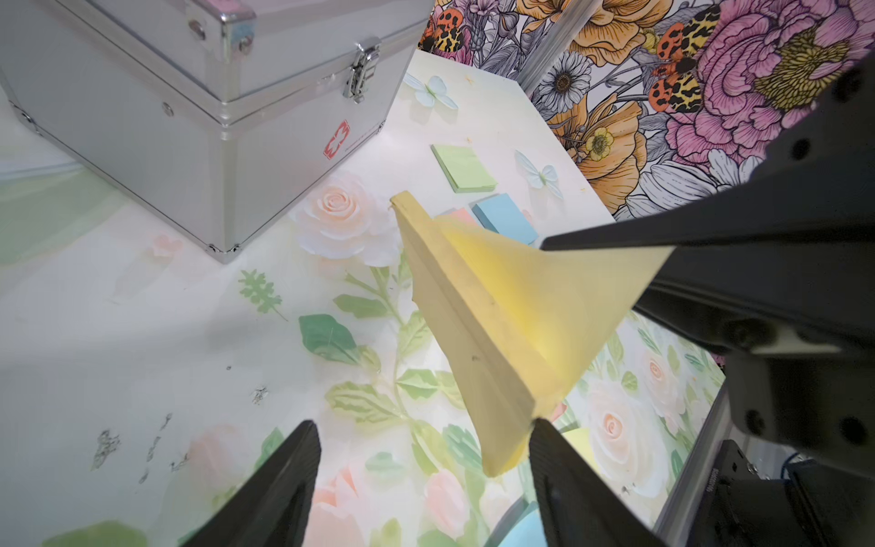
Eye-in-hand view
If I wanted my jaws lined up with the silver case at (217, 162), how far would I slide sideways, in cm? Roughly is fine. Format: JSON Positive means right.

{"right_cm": -11}

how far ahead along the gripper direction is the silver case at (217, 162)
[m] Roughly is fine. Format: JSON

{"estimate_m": 0.10}

